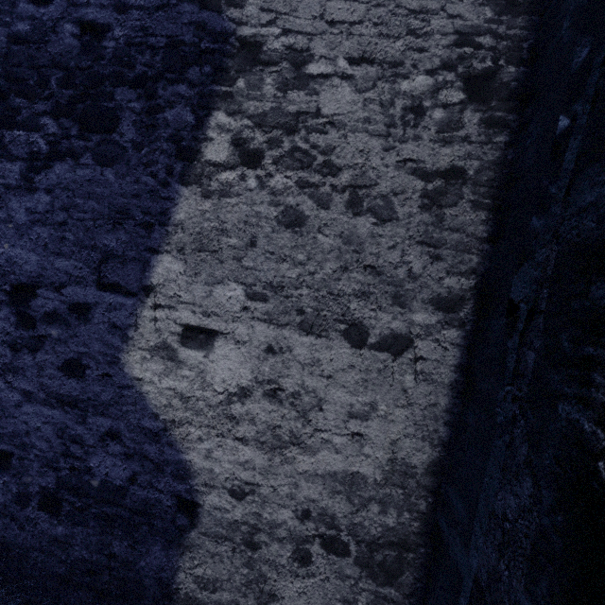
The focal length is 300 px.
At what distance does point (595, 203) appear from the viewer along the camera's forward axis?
3.74ft

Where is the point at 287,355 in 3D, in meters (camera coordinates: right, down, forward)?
(-0.10, 0.35, 2.01)

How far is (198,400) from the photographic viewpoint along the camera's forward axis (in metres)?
2.07

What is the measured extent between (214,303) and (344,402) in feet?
3.57

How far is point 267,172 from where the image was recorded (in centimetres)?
203

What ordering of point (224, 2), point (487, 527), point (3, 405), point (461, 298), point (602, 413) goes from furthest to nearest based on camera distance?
point (3, 405), point (224, 2), point (461, 298), point (487, 527), point (602, 413)

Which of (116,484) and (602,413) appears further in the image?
(116,484)

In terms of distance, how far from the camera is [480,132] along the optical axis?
1.88 m

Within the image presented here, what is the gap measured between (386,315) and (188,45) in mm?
2295

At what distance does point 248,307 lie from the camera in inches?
80.3

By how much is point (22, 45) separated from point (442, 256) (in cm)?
340

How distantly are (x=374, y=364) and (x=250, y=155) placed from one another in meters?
1.62

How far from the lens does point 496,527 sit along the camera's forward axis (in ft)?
4.37

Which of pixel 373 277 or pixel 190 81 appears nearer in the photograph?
pixel 373 277

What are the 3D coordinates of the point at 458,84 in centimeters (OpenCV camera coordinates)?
(98, -137, 190)

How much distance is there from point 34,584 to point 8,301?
2.08 metres

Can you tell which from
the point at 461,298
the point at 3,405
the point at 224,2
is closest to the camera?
the point at 461,298

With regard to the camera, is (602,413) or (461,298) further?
(461,298)

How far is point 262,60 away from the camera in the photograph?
2.04 m

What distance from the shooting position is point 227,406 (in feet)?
6.72

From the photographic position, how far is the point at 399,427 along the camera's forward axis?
6.31 ft

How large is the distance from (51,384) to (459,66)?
3.51 meters

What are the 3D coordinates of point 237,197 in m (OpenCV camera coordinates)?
(-0.44, -0.72, 2.05)
